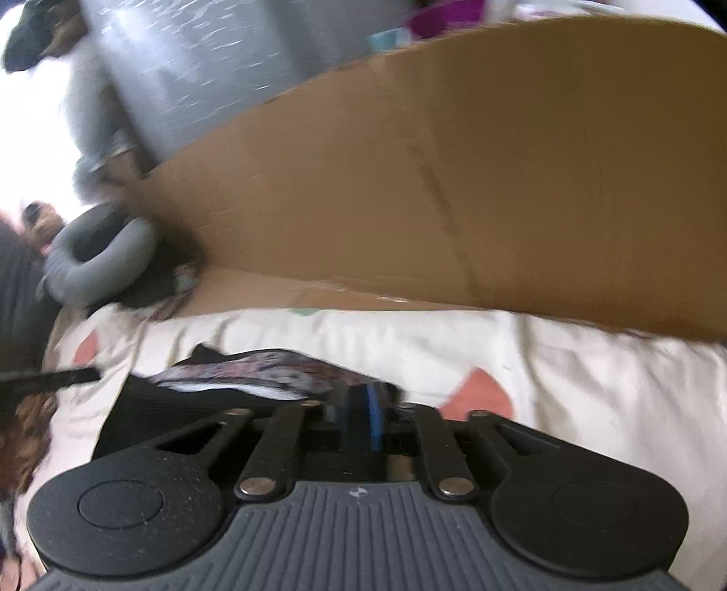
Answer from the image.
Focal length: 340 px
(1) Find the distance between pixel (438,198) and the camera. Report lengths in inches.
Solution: 8.5 inches.
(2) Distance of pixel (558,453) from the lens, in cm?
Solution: 6.4 centimetres.
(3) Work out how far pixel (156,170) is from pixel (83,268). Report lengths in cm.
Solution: 23.6 centimetres.
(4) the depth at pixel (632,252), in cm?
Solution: 15.6 centimetres.
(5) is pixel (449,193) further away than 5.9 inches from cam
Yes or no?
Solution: Yes.
